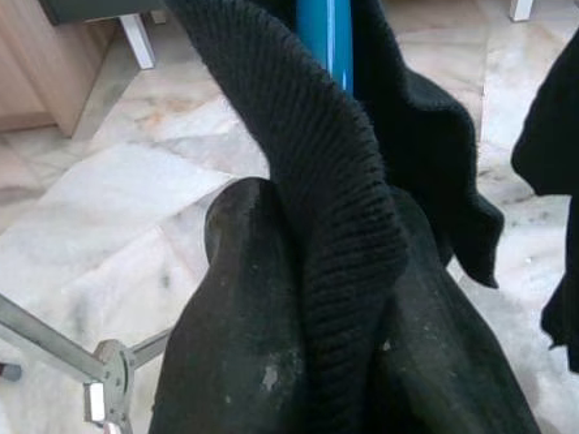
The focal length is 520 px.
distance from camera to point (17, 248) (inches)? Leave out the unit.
41.4
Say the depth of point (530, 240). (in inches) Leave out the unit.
36.5
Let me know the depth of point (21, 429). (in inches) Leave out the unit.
32.2
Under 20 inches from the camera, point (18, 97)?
no
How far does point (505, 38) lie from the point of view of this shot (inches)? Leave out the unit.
50.3
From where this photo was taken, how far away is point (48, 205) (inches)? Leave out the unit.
44.1
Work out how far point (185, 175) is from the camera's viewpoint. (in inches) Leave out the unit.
44.2
